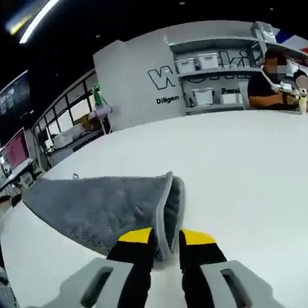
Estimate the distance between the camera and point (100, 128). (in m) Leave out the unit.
2.677
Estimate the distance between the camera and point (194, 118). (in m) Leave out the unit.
0.804
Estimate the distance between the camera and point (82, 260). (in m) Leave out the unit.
0.124
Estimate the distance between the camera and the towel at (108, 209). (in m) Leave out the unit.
0.193
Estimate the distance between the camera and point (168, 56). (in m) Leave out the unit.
2.134
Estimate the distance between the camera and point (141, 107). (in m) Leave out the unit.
2.709
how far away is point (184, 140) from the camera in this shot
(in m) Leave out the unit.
0.442
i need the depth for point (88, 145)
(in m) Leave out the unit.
1.024
